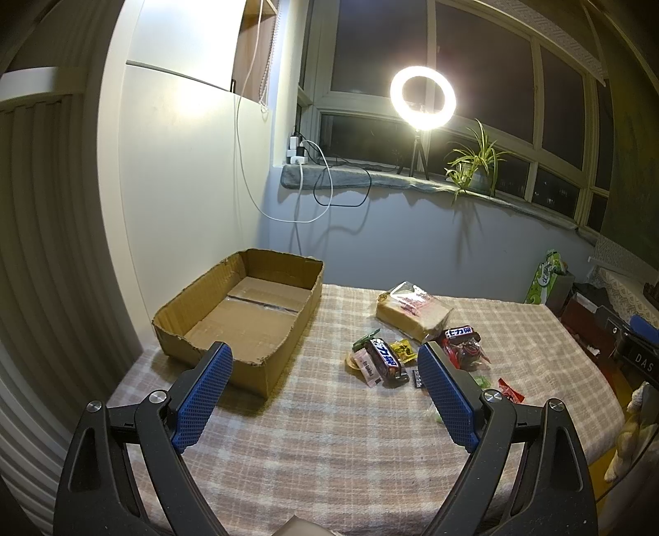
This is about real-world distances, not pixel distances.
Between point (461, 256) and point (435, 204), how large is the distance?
225mm

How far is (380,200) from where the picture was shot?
80.5 centimetres

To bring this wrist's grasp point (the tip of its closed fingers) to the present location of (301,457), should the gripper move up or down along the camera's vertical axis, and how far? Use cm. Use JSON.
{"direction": "down", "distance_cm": 14.0}

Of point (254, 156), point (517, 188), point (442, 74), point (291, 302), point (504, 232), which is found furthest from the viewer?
point (517, 188)

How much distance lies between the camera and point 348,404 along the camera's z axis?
259 mm

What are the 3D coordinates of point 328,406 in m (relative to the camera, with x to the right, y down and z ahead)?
(0.004, 0.147, 0.255)

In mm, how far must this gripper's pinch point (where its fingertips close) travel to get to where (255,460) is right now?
165

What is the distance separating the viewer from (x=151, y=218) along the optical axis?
0.296 m

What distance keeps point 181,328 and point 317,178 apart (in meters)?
0.639

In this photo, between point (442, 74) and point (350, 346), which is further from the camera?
point (442, 74)

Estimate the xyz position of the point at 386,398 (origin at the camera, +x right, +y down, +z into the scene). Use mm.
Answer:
(73, 147, 268)

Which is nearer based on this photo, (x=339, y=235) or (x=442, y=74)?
(x=339, y=235)

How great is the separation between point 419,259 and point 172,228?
787mm

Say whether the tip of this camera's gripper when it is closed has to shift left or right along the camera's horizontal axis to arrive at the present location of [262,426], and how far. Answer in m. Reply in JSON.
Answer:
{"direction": "left", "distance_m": 0.065}

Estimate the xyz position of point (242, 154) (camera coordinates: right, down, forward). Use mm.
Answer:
(-207, -301, 565)

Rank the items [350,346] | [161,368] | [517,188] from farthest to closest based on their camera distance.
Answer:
[517,188], [350,346], [161,368]

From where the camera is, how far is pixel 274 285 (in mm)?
472

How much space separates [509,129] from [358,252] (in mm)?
1500

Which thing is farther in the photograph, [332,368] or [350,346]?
[350,346]

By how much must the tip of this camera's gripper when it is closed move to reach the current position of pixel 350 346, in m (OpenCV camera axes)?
(0.036, 0.068, 0.219)

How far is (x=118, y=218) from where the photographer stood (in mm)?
225

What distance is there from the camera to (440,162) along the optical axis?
4.488 feet

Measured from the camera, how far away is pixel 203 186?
16.76 inches

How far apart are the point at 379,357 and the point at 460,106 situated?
1.671 meters

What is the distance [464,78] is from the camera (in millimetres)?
1087

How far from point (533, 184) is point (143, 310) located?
215.4cm

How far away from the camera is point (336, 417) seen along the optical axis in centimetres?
24.3
